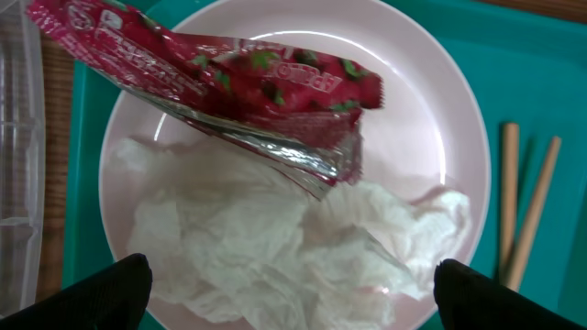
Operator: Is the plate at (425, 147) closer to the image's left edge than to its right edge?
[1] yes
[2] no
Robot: [2] no
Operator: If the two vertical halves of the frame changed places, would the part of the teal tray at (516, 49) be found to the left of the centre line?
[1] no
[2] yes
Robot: [2] yes
